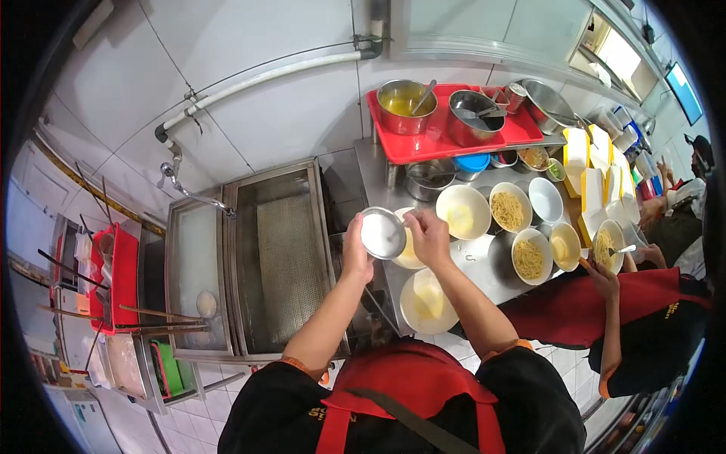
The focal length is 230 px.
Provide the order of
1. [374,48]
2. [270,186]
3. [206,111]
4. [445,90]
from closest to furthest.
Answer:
[374,48]
[206,111]
[445,90]
[270,186]

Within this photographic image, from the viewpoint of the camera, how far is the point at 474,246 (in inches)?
23.28

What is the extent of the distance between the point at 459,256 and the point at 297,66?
610 millimetres

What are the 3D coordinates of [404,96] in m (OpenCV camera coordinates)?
(0.098, -0.325, 0.511)

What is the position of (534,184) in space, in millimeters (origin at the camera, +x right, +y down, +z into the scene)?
(545, -136, 596)

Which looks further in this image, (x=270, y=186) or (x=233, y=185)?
(x=270, y=186)

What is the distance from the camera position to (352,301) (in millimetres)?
419

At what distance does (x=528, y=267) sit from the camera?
1.720ft

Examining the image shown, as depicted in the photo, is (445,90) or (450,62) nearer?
(450,62)

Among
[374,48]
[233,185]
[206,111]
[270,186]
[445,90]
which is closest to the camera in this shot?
[374,48]

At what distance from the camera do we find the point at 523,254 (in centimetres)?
53.3

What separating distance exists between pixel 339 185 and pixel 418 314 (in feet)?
2.221

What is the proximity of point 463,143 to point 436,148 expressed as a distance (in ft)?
0.272

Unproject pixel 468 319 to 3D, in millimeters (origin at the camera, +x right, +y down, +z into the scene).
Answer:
(192, 171, 376)

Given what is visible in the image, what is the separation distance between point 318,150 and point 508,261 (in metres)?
0.684

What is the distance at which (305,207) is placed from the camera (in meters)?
0.793

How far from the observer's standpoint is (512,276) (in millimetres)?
565

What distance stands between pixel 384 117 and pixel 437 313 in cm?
50.5

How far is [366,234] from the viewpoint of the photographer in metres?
0.476

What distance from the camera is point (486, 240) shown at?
23.47 inches

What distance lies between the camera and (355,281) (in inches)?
16.56

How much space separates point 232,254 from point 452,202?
0.658 m

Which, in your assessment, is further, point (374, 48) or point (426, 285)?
point (426, 285)
